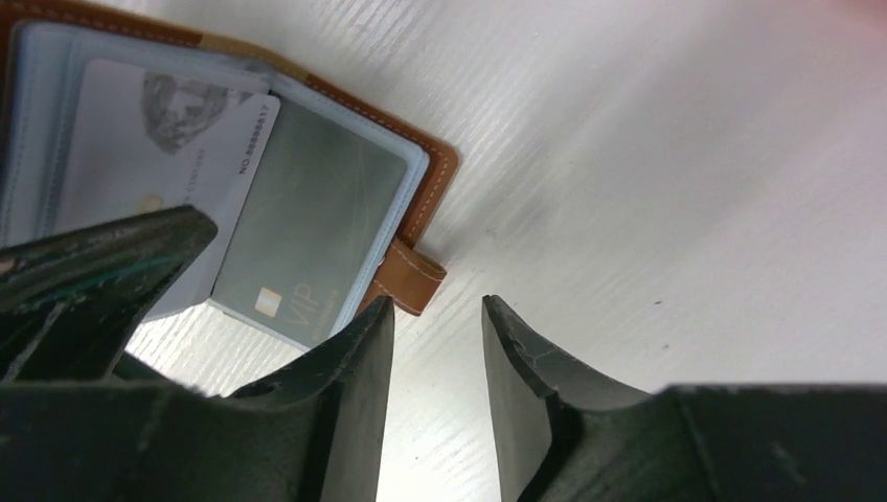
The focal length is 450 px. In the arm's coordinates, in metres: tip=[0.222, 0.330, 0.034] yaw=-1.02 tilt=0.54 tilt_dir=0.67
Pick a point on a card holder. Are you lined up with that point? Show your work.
Card holder: at (408, 276)
Spot straight below the gripper: (440, 279)
Offset right in the picture ≈ -0.011 m
Offset up in the picture ≈ 0.001 m
Picture right, in the arm's axes = (cos(yaw), sin(yaw)) = (cos(-1.02), sin(-1.02)) = (0.523, -0.852)
Picture up, in the arm's axes = (-sin(yaw), cos(yaw)) = (0.852, 0.523)
Move = offset right × picture right + offset up × picture up = -0.011 × (0.523, -0.852) + 0.001 × (0.852, 0.523) = (-0.005, 0.010) m
New position = tip + move = (0.222, 0.330) + (-0.005, 0.010) = (0.217, 0.340) m
Distance to move = √((-0.005)² + 0.010²) = 0.011 m
Lined up (within 0.02 m)? 0.011 < 0.02, so yes
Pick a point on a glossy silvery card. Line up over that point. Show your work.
Glossy silvery card: at (171, 131)
Spot straight below the gripper: (440, 279)
Offset right in the picture ≈ -0.074 m
Offset up in the picture ≈ 0.055 m
Picture right, in the arm's axes = (cos(yaw), sin(yaw)) = (cos(-1.02), sin(-1.02)) = (0.523, -0.852)
Picture up, in the arm's axes = (-sin(yaw), cos(yaw)) = (0.852, 0.523)
Move = offset right × picture right + offset up × picture up = -0.074 × (0.523, -0.852) + 0.055 × (0.852, 0.523) = (0.008, 0.092) m
New position = tip + move = (0.222, 0.330) + (0.008, 0.092) = (0.230, 0.422) m
Distance to move = √(0.008² + 0.092²) = 0.092 m
Lined up before the move (within 0.02 m)? 0.092 ≥ 0.02, so no
